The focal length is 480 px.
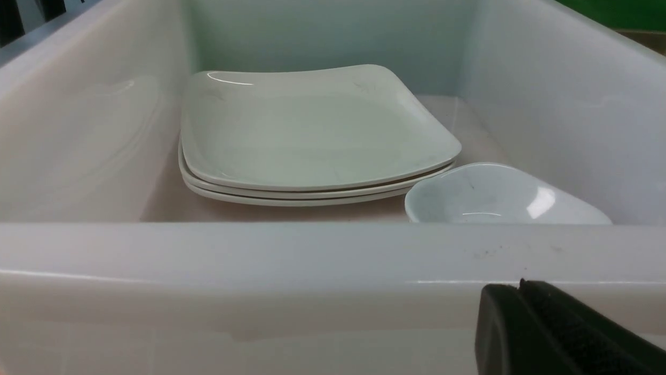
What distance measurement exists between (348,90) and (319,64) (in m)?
0.060

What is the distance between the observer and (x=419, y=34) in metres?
0.576

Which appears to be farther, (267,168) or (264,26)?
(264,26)

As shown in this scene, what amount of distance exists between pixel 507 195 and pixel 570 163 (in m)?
0.064

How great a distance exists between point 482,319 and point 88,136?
0.897 feet

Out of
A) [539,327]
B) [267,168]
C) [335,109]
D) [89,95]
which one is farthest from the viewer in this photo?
[335,109]

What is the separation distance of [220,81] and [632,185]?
40.5 cm

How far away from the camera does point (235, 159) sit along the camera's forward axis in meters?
0.430

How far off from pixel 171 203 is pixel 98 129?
0.093m

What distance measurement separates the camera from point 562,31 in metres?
0.411

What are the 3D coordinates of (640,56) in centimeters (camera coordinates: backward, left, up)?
(-32.3, -20.6, 8.7)

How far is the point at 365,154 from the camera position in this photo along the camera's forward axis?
1.482ft

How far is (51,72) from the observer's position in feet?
0.868

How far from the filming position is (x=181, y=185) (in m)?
0.412

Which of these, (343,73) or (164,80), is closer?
(164,80)

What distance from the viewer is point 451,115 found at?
56.7cm

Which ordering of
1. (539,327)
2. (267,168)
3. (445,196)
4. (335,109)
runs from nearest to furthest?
(539,327) < (445,196) < (267,168) < (335,109)

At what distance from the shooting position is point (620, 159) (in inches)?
12.97

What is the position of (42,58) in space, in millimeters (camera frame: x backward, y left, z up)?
(-267, 159, 70)

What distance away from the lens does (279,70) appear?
59.5 centimetres

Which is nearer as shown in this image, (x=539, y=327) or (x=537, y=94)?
(x=539, y=327)

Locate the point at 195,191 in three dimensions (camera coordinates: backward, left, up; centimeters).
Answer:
(-36.9, 10.5, -0.3)
